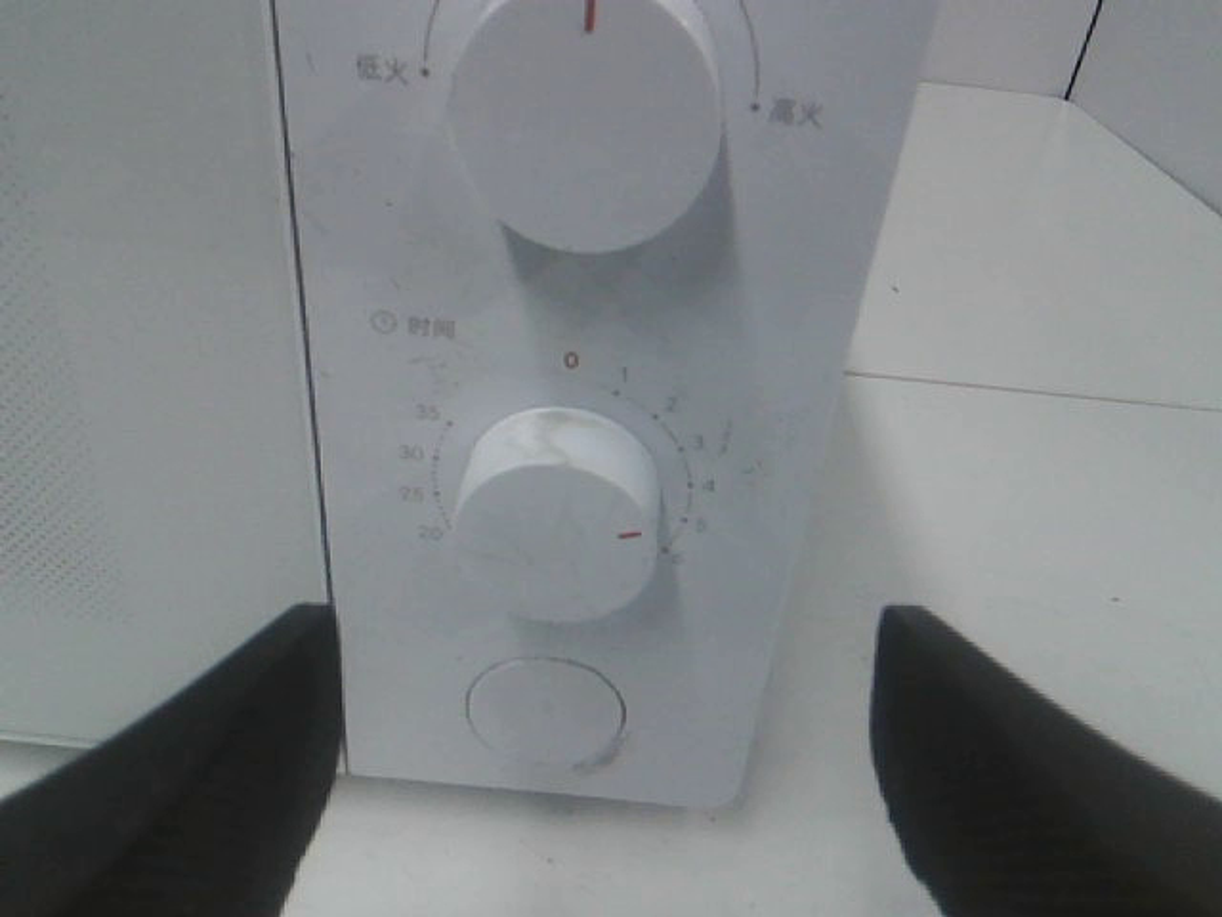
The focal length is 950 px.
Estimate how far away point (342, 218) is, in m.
0.155
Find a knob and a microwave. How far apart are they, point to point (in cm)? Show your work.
Knob: pixel (583, 100), depth ≈ 12.7 cm
Microwave: pixel (430, 316), depth ≈ 16.3 cm
Offset across the image ≈ 3.7 cm
Depth offset = 16.3 − 12.7 = 3.6 cm
Straight-line distance = √(offset across the image² + depth offset²) = √(3.7² + 3.6²) = 5.2 cm
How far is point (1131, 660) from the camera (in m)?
0.319
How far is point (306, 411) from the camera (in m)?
0.176
